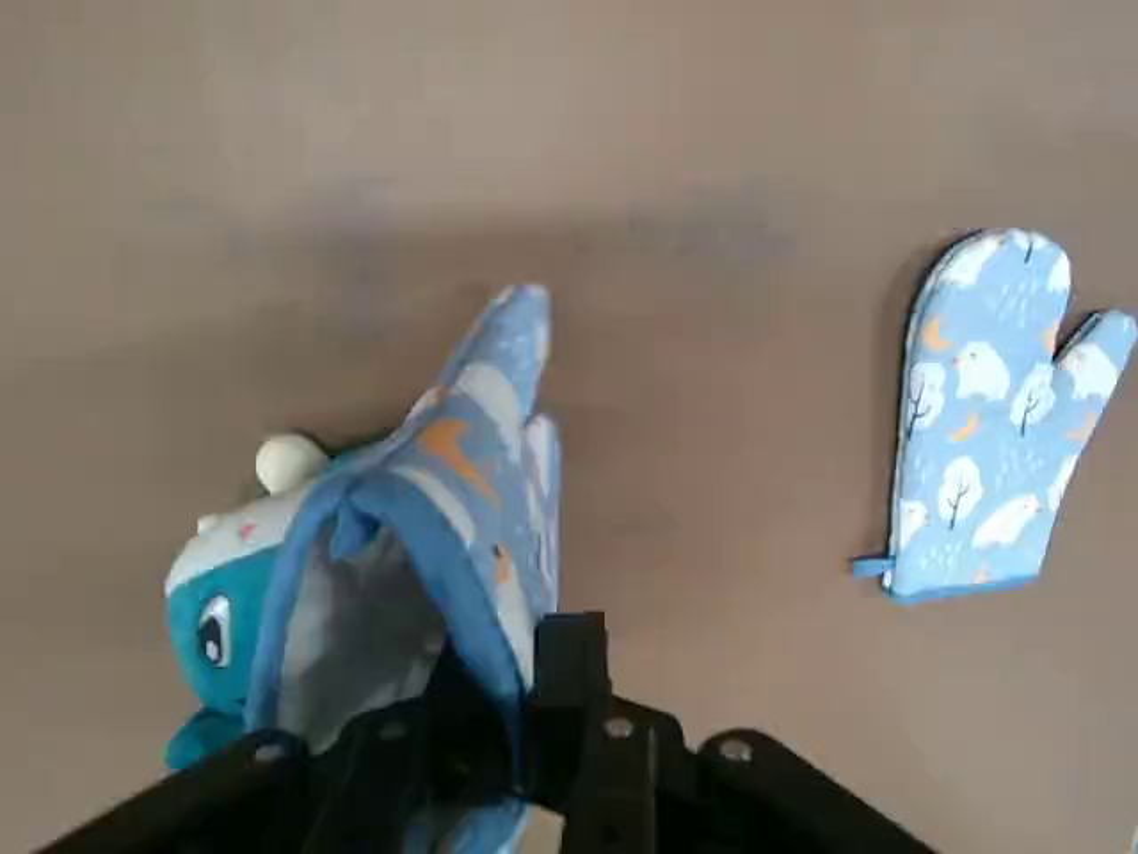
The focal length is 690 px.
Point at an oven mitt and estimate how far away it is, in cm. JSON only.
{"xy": [1001, 410], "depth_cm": 45.6}
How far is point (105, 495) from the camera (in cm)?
38.5
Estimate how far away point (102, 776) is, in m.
0.45
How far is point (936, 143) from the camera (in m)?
0.40
